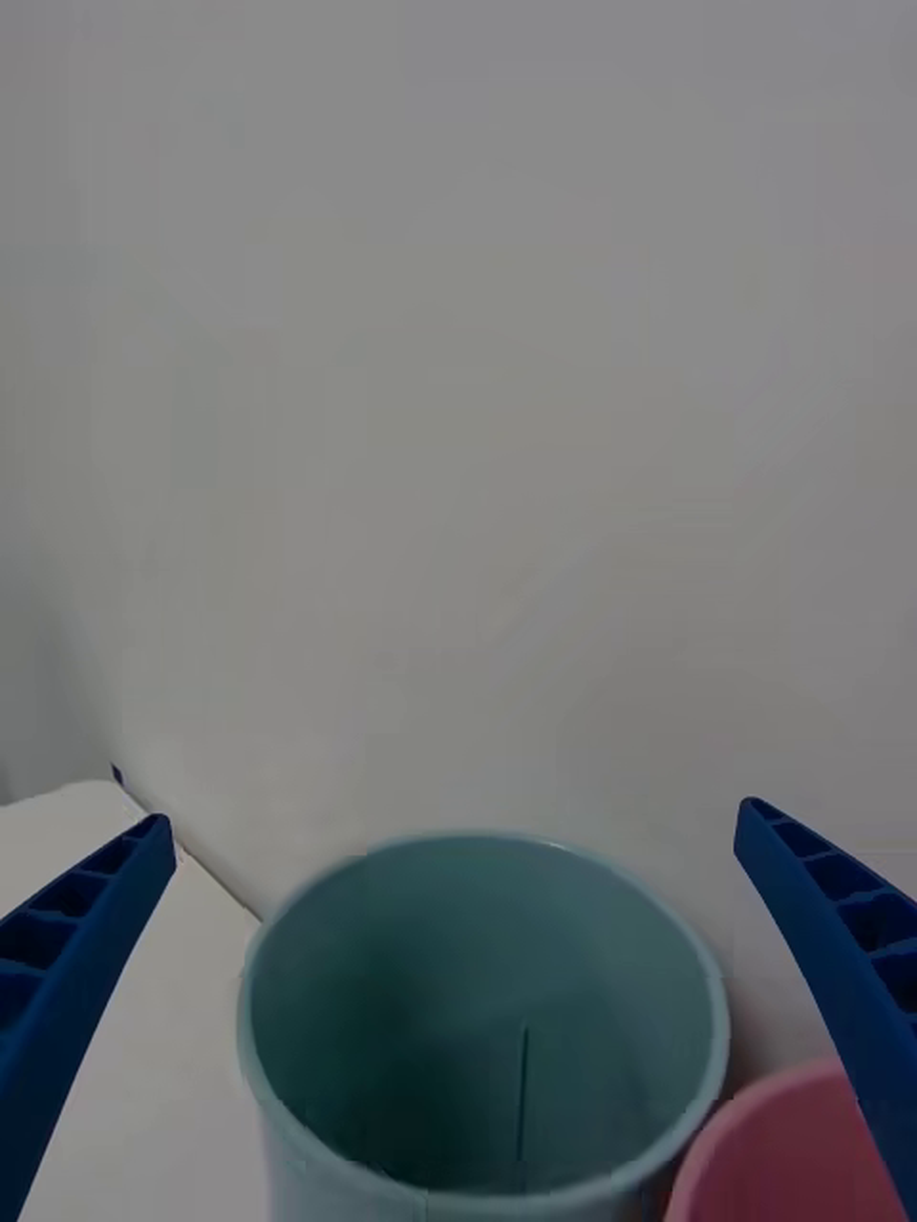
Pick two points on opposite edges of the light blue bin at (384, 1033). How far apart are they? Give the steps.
Real span ≈ 15.7 cm
Edges: (237, 1028), (728, 1028)
Span in the image = 728 − 237 = 491 px
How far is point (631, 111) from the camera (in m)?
0.253
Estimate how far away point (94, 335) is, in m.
0.608
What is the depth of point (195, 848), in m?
0.678
